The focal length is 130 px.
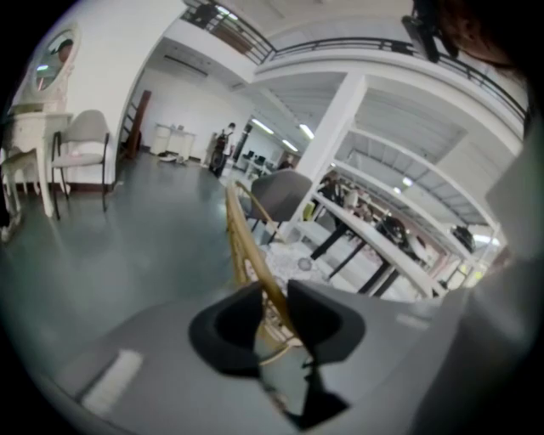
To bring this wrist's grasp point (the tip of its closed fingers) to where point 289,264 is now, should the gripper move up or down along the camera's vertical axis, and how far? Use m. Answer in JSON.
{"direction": "down", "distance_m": 0.147}

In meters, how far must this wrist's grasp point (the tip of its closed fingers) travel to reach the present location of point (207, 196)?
1.99

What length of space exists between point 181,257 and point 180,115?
3429 millimetres

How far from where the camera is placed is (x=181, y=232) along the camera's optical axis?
101.5cm

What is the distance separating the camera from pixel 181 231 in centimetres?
101.9

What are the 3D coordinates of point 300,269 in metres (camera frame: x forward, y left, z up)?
(0.525, -0.116, -0.225)

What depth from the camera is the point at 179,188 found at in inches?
62.81

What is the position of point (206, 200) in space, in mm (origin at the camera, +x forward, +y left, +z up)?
(1665, 944, 236)

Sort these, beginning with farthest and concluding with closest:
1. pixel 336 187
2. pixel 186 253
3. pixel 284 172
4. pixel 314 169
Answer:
pixel 336 187 > pixel 314 169 > pixel 186 253 > pixel 284 172

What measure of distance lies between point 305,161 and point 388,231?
1036 mm

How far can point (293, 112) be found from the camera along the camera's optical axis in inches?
115.36

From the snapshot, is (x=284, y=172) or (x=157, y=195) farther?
(x=157, y=195)

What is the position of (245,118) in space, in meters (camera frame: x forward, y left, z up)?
(3.284, 0.865, 3.029)

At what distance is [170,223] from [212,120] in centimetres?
327.2

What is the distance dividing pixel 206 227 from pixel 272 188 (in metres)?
0.91

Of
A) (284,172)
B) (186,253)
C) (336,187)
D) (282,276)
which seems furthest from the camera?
(336,187)

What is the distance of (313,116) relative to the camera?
2695 millimetres

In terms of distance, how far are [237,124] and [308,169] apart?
3.43 m

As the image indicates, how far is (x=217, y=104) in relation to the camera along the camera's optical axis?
2533 millimetres

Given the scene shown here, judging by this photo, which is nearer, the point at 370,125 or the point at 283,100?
the point at 370,125

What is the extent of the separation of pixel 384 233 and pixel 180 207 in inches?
84.27

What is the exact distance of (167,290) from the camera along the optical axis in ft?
1.89

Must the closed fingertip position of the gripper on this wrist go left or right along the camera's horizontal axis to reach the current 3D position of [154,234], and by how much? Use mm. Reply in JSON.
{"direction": "left", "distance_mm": 984}

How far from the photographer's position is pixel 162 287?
57.7cm

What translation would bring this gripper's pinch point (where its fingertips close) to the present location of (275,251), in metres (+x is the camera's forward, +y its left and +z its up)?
(0.431, -0.001, -0.091)

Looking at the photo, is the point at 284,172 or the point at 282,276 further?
the point at 284,172

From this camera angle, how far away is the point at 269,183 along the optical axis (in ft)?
2.24
